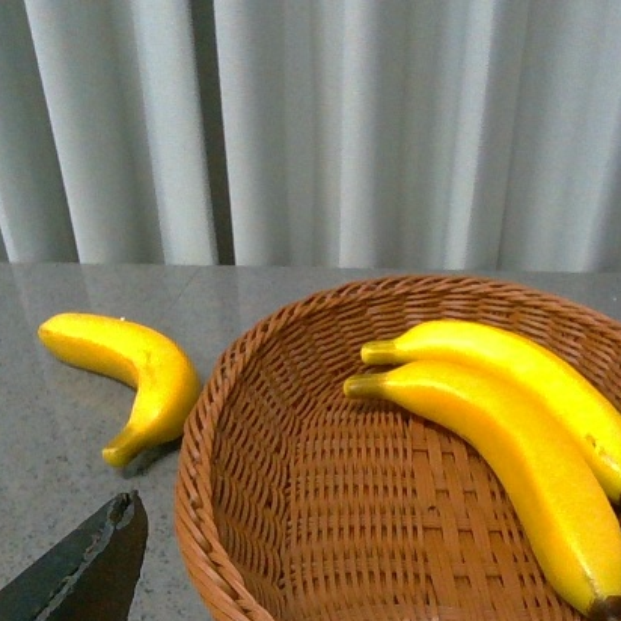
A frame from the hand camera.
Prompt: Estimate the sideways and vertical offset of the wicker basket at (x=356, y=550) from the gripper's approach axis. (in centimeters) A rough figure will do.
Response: 1 centimeter right, 14 centimeters down

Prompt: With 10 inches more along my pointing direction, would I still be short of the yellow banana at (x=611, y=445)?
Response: No

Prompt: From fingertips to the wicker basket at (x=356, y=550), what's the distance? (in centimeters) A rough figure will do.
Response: 19 centimeters

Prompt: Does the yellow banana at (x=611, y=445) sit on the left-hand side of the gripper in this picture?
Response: No

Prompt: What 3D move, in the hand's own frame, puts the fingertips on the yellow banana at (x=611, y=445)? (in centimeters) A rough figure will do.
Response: 13 centimeters right, 11 centimeters down, 16 centimeters forward

